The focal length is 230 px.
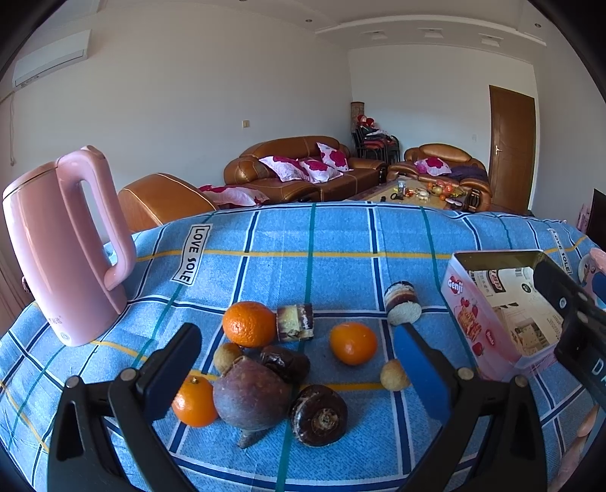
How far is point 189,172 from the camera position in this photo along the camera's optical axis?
79.49 inches

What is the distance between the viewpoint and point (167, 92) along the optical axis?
151.1cm

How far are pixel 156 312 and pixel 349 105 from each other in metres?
4.619

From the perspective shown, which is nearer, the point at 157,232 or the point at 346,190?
the point at 157,232

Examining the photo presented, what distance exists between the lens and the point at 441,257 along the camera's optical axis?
253 millimetres

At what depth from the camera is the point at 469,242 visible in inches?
9.89

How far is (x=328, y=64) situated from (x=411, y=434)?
14.519ft

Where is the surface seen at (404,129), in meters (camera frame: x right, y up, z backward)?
(1.916, 2.287, -3.313)

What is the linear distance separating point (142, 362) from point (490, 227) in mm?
475

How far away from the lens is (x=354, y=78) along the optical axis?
3354mm

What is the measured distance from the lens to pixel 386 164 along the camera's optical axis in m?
3.143

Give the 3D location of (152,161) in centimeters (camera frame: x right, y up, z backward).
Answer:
(-131.7, 89.5, -168.6)

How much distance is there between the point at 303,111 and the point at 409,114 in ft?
6.362

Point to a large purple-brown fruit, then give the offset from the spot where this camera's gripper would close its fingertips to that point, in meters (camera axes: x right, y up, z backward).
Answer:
[252,396], offset (-0.024, -0.042, 0.018)

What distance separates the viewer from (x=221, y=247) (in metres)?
0.289

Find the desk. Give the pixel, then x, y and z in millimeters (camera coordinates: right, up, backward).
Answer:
(341, 235), at (56, 29, -283)

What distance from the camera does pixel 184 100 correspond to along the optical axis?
5.496 ft

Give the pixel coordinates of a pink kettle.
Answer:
(61, 246)

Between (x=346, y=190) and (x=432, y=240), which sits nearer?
(x=432, y=240)

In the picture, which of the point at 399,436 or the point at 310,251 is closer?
the point at 399,436
